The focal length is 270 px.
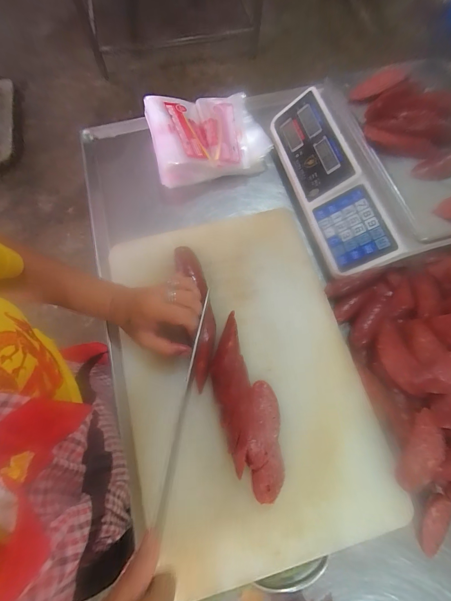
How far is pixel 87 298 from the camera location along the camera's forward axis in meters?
0.330

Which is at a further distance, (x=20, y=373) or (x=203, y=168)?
(x=203, y=168)

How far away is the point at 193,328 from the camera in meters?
0.315

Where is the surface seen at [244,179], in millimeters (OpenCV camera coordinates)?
(35, -224, 485)

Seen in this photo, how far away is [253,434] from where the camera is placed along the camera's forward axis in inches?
12.54

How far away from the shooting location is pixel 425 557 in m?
0.316

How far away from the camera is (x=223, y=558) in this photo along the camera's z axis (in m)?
0.294

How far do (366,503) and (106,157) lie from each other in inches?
26.93

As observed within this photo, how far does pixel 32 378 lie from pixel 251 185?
17.12 inches

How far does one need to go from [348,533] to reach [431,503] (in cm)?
10.9

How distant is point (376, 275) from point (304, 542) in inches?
13.35

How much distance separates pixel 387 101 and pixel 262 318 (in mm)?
361

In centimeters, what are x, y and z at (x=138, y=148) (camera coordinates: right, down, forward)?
(-17.2, -30.4, 52.5)

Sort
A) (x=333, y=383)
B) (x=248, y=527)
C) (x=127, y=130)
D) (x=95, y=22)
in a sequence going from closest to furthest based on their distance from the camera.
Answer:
(x=248, y=527)
(x=333, y=383)
(x=127, y=130)
(x=95, y=22)

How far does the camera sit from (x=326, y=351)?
1.203ft

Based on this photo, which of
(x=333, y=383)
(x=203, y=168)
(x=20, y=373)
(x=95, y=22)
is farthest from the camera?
(x=95, y=22)

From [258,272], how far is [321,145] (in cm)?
23.6

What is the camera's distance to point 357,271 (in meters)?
0.382

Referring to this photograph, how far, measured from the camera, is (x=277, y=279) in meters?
0.401

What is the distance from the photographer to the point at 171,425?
0.338 meters

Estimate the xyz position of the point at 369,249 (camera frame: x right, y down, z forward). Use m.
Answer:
(0.205, -0.074, 0.377)

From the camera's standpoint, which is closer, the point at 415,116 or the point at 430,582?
the point at 430,582

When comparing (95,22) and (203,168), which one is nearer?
(203,168)
